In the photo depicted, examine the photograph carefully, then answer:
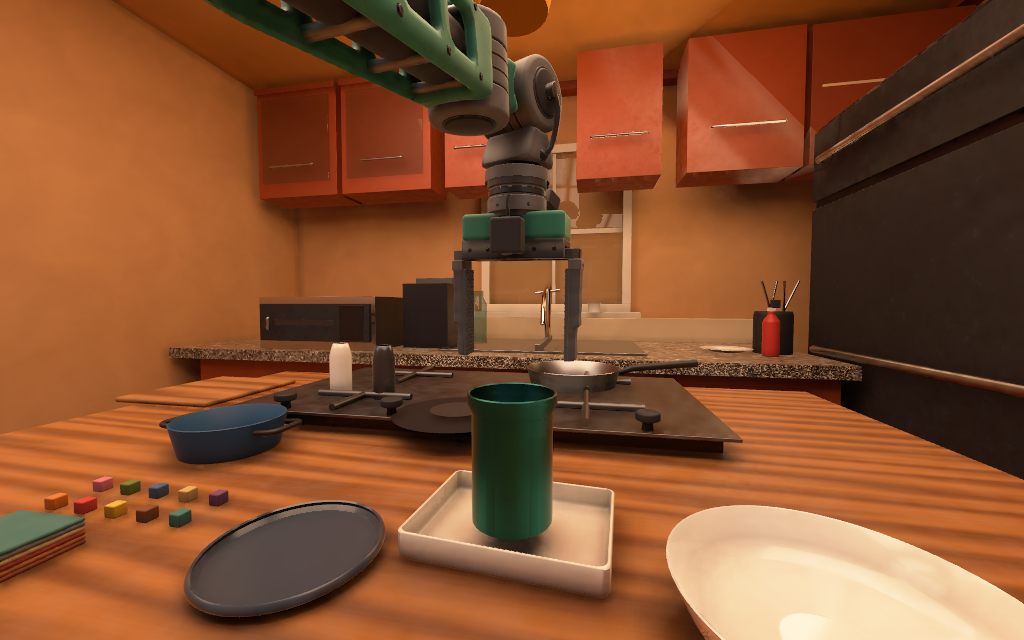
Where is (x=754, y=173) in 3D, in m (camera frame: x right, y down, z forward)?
(1.432, -0.865, 2.295)

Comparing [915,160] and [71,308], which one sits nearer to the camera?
[915,160]

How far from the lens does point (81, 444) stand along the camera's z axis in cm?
74.1

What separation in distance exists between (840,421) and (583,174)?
1914 millimetres

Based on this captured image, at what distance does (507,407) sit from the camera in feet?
1.252

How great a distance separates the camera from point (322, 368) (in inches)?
86.55

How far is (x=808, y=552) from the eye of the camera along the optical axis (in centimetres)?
38.1

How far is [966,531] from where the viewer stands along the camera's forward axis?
458 millimetres

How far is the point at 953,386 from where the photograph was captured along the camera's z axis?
4.155 feet

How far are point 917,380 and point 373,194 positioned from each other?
2.993 meters

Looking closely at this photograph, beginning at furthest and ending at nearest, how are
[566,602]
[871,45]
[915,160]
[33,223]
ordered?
[871,45], [33,223], [915,160], [566,602]

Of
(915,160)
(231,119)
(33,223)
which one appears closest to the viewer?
(915,160)

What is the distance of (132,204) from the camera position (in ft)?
7.059

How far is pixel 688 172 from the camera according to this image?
89.92 inches

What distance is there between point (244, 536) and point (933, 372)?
187.2 centimetres

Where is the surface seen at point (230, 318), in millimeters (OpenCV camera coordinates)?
(-1989, -11, 2745)

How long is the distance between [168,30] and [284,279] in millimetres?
1664

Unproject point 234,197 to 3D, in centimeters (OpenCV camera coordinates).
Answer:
(-197.7, -87.3, 276.8)

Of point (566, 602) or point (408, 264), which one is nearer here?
point (566, 602)

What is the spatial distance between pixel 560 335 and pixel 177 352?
2.375 meters

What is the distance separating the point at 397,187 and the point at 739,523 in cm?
270.0

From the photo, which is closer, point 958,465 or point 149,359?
point 958,465

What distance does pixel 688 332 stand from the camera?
2.619m
